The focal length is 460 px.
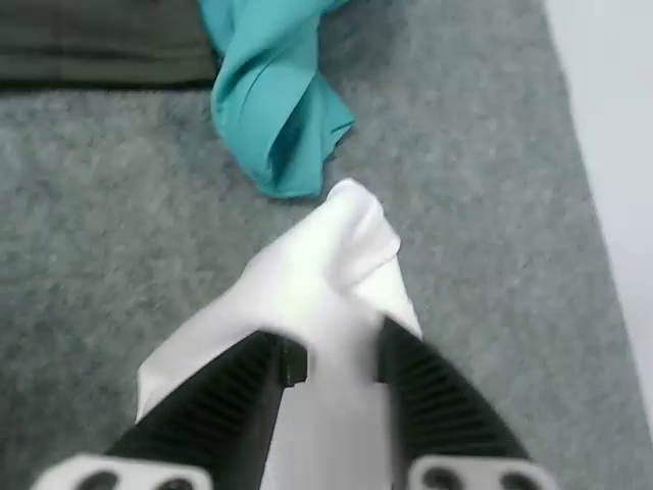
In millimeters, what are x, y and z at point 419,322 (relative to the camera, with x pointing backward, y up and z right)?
(-272, -45, 49)

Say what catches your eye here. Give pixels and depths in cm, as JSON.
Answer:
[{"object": "teal shirt", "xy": [275, 113], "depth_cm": 21.5}]

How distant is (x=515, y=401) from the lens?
0.972 ft

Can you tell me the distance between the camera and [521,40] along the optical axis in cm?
33.0

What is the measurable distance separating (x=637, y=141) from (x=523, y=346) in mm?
171

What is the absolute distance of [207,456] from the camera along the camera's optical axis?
0.080 m

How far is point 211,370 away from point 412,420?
4.5 cm

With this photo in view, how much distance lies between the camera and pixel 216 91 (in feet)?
0.699

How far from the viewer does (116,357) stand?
0.667 ft

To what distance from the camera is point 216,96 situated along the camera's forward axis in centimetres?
21.4

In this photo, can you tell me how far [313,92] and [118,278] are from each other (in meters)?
0.132

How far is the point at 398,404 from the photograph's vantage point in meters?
0.092

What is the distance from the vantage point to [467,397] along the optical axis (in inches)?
3.69

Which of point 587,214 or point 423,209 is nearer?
point 423,209

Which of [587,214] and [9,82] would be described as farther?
[587,214]

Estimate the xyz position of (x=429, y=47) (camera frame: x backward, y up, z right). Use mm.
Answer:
(-294, 126, 59)

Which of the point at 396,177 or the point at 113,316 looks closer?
the point at 113,316

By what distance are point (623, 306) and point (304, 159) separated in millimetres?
277
